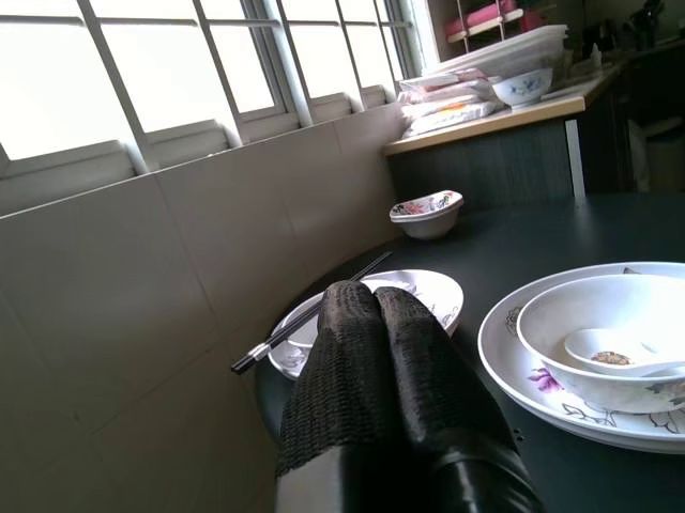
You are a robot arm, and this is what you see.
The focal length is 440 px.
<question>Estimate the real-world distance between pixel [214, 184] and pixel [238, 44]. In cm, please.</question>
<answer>33.5 cm.</answer>
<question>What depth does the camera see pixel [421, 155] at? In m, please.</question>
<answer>0.886 m.</answer>
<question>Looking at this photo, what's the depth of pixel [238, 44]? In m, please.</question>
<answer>0.768 m.</answer>
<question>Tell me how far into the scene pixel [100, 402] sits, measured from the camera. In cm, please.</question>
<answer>44.8 cm.</answer>
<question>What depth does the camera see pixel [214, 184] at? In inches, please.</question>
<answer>23.0 in.</answer>
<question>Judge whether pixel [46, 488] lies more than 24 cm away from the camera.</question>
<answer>Yes.</answer>
